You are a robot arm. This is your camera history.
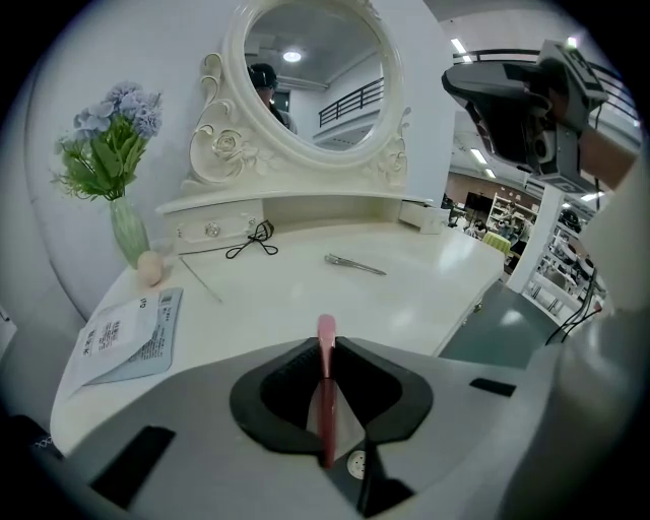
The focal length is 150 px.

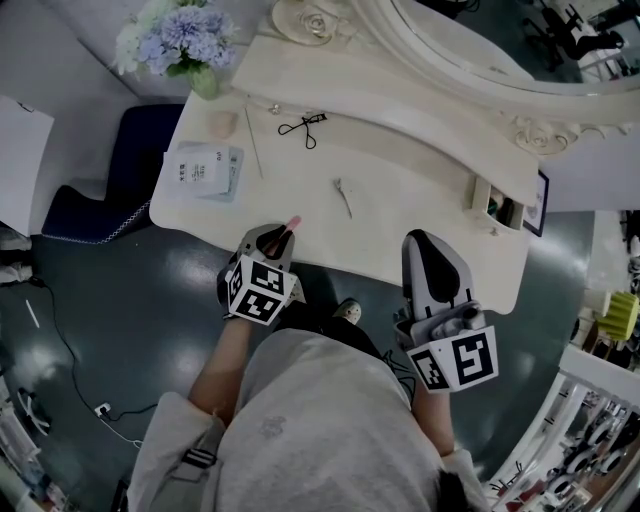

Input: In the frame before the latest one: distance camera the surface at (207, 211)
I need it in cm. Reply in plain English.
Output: The distance from the camera to the surface at (207, 211) is 19.8 cm.
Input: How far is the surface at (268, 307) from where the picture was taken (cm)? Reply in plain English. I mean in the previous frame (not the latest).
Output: The distance from the camera to the surface at (268, 307) is 14.2 cm.
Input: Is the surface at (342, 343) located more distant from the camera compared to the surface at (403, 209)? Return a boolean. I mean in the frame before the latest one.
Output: False
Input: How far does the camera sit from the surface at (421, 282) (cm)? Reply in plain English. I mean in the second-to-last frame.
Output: In camera coordinates, the surface at (421, 282) has a depth of 19.0 cm.
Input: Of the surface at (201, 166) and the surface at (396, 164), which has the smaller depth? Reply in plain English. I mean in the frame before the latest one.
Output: The surface at (201, 166) and the surface at (396, 164) differ in depth, and the closer of them is the surface at (201, 166).
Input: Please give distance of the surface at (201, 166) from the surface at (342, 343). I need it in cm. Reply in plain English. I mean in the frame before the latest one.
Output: Measured in 3D, the distance from the surface at (201, 166) to the surface at (342, 343) is 39.9 cm.
